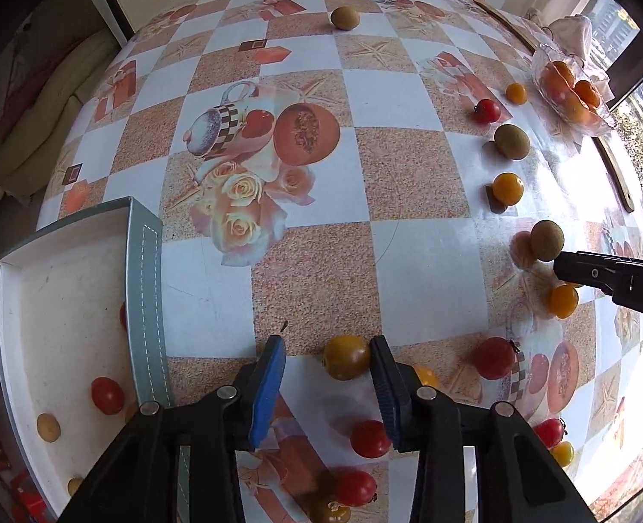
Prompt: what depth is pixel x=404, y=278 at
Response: 13.3 centimetres

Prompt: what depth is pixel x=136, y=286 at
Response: 10.6 centimetres

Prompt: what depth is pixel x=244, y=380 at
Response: 8.7 centimetres

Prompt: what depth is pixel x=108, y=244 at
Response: 13.5 centimetres

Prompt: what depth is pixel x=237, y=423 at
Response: 6.6 centimetres

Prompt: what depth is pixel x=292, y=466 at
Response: 11.1 centimetres

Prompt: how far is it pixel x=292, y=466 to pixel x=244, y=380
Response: 7.2 centimetres

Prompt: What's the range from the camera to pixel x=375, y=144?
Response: 15.1 centimetres

